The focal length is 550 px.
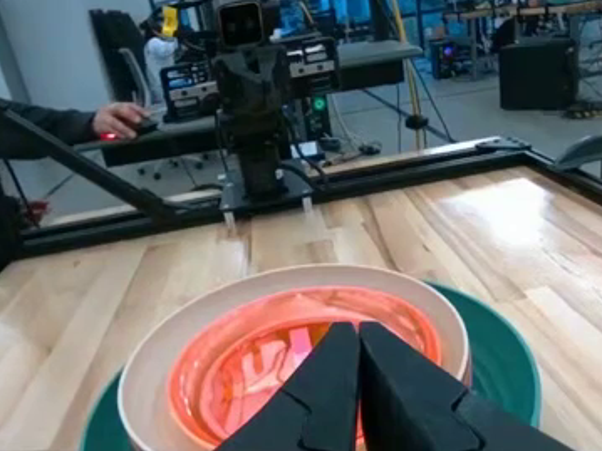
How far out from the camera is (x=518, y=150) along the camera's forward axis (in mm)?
784

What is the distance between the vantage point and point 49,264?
0.722 meters

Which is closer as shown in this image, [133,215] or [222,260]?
[222,260]

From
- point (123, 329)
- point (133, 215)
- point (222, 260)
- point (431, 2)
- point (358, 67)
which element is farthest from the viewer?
point (431, 2)

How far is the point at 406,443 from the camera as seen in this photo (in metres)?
0.071

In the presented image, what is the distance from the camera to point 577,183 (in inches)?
25.21

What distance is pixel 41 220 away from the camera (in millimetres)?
869

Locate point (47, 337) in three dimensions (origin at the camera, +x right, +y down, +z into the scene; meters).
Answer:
(-0.247, 0.110, 0.529)

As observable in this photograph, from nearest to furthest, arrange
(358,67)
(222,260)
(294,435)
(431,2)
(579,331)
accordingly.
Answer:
(294,435) < (579,331) < (222,260) < (358,67) < (431,2)

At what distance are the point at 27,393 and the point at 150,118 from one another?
0.801 m

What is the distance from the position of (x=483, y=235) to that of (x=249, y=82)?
0.961ft

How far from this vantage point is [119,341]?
1.629ft

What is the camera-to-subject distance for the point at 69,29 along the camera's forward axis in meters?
4.814

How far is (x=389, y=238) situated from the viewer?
0.610 metres

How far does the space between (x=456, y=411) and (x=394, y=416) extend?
0.038 ft

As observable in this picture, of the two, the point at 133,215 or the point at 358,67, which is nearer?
the point at 133,215

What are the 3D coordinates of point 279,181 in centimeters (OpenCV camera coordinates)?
(-3.0, -6.0, 75.7)

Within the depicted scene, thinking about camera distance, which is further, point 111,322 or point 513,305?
point 111,322

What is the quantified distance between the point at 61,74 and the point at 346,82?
4.446 meters

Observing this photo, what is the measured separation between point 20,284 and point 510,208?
599mm

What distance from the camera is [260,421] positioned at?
0.212ft

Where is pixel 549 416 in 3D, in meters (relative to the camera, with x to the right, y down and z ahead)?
(0.152, 0.117, 0.323)

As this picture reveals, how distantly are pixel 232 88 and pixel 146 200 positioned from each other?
0.846ft
